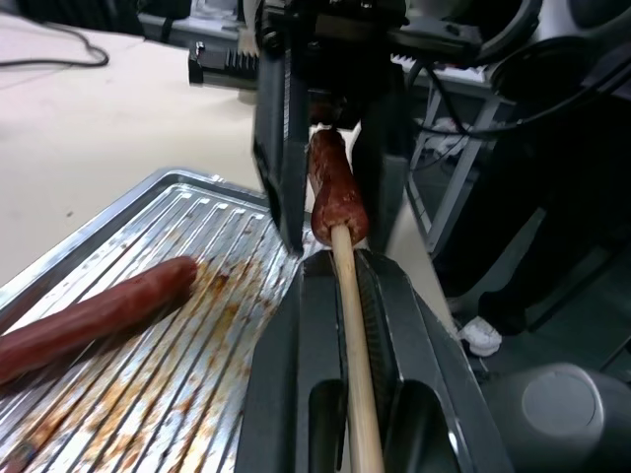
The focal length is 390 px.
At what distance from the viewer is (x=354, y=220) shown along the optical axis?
10.7 cm

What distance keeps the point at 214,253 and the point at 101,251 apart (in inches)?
2.25

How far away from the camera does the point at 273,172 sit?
110 millimetres

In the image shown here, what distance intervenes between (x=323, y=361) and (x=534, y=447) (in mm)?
337

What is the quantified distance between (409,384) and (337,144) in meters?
0.101

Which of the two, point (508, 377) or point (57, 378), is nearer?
point (57, 378)

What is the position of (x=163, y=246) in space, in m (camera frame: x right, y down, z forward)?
(-0.081, 0.005, 0.211)

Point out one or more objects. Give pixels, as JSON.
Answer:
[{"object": "wooden skewer", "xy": [352, 365]}]

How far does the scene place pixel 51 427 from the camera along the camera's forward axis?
128 mm

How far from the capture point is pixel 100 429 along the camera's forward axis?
130 mm

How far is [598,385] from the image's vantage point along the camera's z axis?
30.2 cm

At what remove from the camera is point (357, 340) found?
71 mm

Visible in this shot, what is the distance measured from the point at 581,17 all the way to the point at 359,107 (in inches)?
7.67

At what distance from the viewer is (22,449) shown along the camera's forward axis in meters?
0.120

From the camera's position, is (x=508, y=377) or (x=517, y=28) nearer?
(x=517, y=28)

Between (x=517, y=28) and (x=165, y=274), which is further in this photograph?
(x=517, y=28)

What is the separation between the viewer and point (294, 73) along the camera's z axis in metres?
0.118

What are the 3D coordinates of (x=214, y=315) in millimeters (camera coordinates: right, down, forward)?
(-45, 36, 179)
